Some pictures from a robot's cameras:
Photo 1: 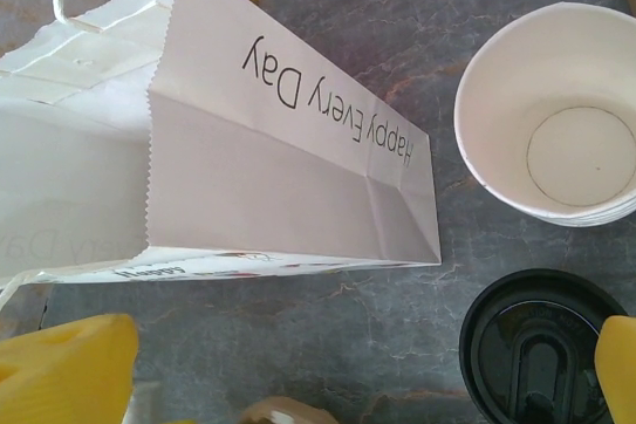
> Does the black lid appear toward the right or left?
Right
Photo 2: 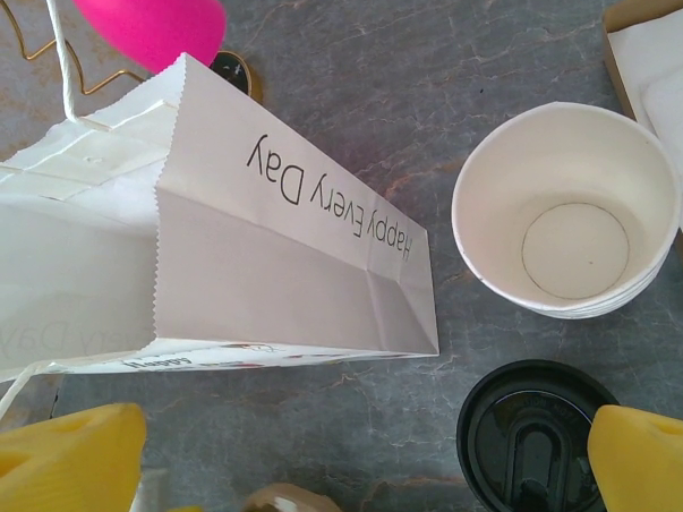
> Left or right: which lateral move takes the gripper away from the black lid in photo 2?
Left
